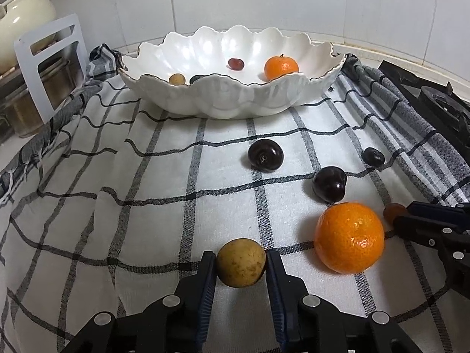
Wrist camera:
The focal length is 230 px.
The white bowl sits 17.3 cm from the camera.
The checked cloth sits 15.7 cm from the camera.
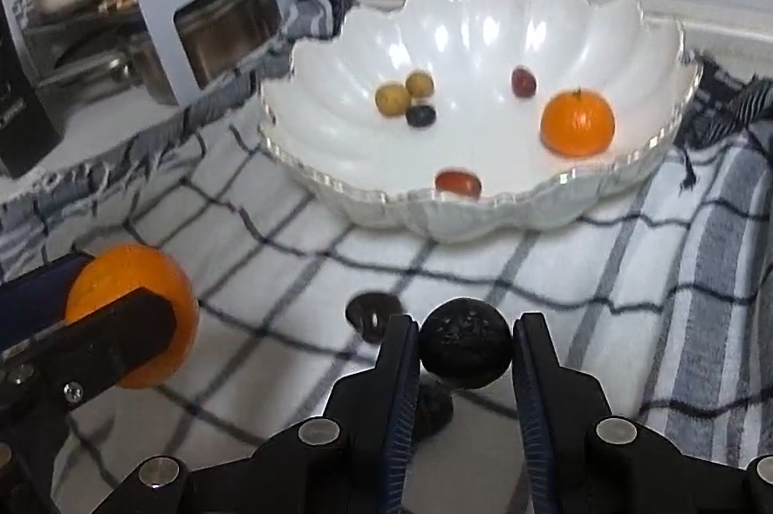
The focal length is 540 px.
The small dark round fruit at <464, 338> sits 11.2 cm from the camera.
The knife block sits 42.9 cm from the camera.
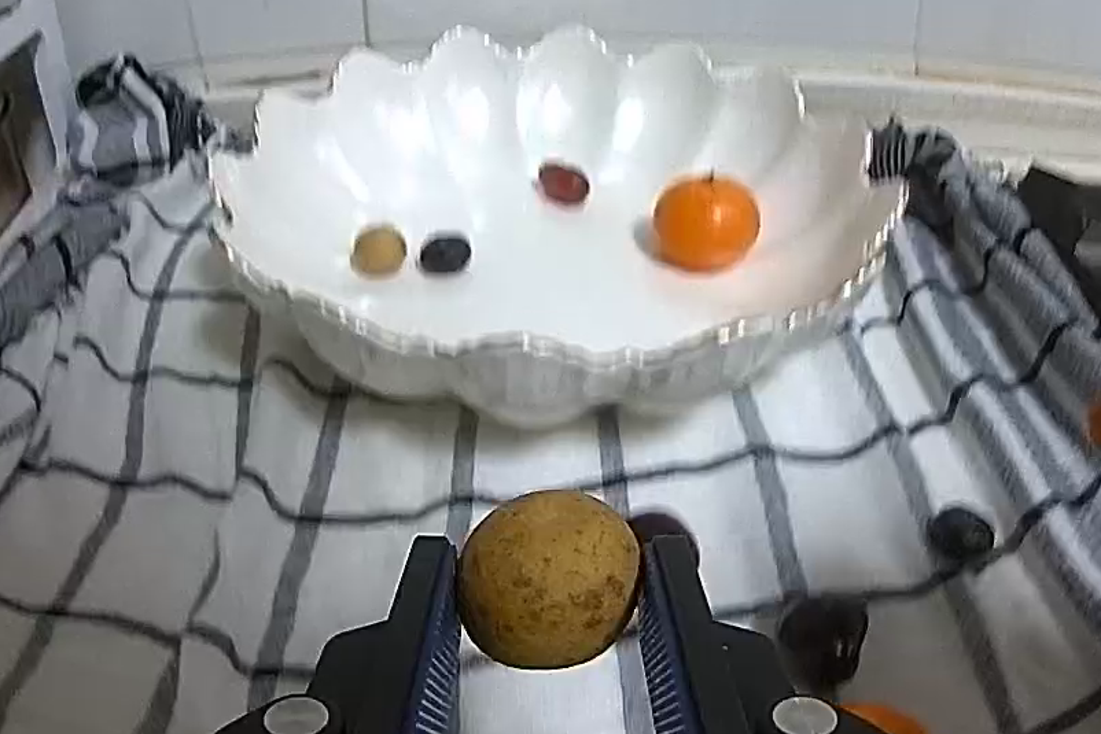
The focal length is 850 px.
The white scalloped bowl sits 40.1 cm from the camera.
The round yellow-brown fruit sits 11.0 cm from the camera.
